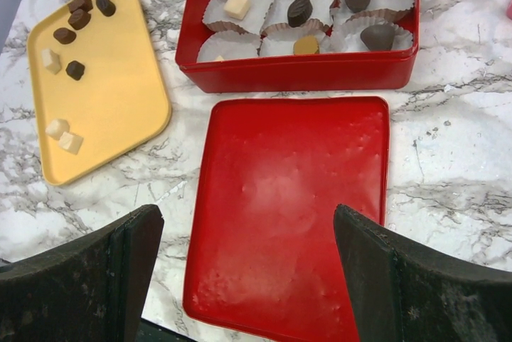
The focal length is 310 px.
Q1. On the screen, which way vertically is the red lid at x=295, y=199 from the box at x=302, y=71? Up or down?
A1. down

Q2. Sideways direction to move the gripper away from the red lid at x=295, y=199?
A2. left

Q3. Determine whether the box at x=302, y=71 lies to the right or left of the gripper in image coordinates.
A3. right

